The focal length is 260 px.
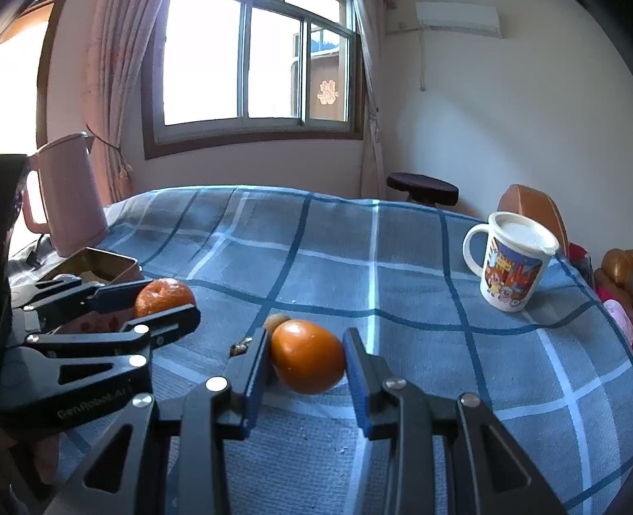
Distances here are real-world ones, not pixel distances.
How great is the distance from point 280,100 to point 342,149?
0.703 metres

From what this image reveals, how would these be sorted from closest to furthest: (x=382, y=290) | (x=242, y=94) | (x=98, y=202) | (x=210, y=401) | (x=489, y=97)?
1. (x=210, y=401)
2. (x=382, y=290)
3. (x=98, y=202)
4. (x=242, y=94)
5. (x=489, y=97)

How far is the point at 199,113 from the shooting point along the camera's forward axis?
114.1 cm

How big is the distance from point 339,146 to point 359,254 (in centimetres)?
190.6

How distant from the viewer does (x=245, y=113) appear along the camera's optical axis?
4.340 ft

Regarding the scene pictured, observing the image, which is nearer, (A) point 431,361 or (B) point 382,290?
(A) point 431,361

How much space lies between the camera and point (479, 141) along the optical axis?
1736 millimetres

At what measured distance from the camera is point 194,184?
119.1 centimetres

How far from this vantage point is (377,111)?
6.824 ft

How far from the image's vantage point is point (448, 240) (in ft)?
1.062

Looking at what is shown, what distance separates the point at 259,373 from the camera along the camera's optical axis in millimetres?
87

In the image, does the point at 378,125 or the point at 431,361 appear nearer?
the point at 431,361

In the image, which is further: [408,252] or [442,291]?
[408,252]

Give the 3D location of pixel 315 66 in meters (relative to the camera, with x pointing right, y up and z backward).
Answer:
(0.013, 1.560, -1.658)

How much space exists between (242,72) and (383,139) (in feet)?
5.347

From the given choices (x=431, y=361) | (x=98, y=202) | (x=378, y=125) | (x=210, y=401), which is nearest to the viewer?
(x=210, y=401)

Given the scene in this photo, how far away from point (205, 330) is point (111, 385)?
145 millimetres

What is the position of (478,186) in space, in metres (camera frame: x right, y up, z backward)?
(1.465, 0.652, -1.899)

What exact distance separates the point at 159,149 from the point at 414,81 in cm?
224.3

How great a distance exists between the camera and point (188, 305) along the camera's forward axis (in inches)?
5.46

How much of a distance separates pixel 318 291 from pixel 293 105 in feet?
5.885

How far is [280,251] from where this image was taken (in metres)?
0.328

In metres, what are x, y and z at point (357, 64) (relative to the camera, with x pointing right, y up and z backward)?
(0.398, 1.757, -1.808)
